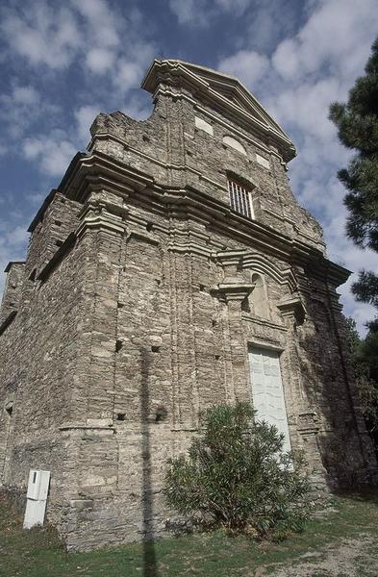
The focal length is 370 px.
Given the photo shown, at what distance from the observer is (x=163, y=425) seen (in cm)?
755

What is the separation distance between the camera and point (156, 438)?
7352 millimetres

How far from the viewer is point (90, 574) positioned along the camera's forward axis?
185 inches

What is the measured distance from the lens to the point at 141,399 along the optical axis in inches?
296

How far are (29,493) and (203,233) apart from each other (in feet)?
23.5

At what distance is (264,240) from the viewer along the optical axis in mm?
12203

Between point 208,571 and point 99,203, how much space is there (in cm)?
729

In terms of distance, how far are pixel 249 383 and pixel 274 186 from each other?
872 cm

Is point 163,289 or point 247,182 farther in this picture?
point 247,182

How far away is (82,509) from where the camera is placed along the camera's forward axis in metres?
5.95

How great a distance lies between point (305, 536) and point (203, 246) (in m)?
6.71

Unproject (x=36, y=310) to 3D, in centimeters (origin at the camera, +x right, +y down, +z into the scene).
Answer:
(-460, 65, 1120)

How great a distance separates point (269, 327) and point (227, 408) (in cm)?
415

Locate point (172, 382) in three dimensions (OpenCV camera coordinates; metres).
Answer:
(-0.36, 2.04, 8.10)

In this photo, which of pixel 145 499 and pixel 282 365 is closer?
pixel 145 499

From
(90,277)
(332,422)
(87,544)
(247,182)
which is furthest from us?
(247,182)

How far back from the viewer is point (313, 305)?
13.2m

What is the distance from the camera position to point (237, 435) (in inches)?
258

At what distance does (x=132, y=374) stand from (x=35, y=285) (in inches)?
242

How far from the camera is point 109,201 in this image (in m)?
8.92

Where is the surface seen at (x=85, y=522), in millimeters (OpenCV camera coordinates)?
(-1640, 3698, 5887)

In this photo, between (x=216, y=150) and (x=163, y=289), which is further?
(x=216, y=150)

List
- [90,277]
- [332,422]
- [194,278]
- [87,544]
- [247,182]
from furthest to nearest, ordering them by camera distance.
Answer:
[247,182]
[332,422]
[194,278]
[90,277]
[87,544]
